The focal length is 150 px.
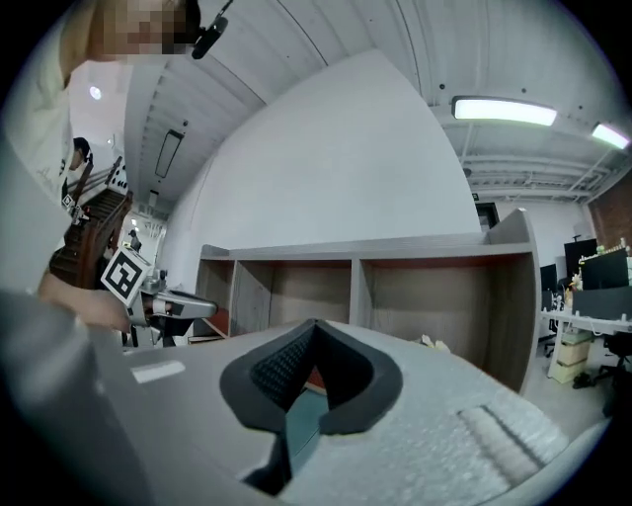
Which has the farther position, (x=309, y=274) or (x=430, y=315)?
(x=309, y=274)

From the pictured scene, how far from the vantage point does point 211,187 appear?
1.145 metres

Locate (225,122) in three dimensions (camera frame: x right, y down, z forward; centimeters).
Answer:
(-110.7, -157.0, 133.1)

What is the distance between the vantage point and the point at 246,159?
849 mm

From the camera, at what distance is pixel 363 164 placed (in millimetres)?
389

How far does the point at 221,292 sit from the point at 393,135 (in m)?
0.868

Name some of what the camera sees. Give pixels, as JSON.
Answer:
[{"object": "teal strip", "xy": [301, 426]}]

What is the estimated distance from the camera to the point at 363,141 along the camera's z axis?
16.02 inches

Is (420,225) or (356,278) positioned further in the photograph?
(420,225)

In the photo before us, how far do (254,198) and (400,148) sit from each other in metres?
0.613

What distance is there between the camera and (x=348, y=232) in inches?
14.55

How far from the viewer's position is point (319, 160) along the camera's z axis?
0.485 metres

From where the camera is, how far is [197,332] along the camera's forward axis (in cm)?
46.3

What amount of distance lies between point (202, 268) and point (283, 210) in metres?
0.408

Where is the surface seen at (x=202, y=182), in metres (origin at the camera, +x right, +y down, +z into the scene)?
(-1.381, -0.824, 1.481)

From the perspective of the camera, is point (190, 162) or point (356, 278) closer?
point (356, 278)

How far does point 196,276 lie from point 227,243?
489 millimetres

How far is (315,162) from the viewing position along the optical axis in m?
0.493
